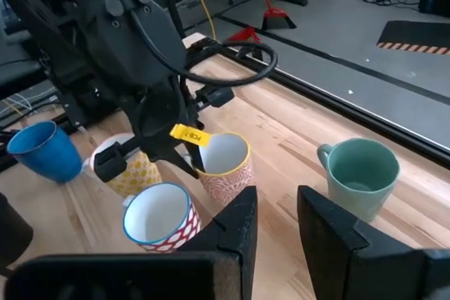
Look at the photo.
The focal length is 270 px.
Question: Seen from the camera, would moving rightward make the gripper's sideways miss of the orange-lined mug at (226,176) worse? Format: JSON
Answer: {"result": "yes"}

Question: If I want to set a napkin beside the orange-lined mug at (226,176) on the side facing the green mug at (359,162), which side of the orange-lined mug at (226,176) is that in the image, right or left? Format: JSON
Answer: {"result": "right"}

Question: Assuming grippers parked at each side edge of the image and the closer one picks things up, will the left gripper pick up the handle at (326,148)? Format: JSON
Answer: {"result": "no"}

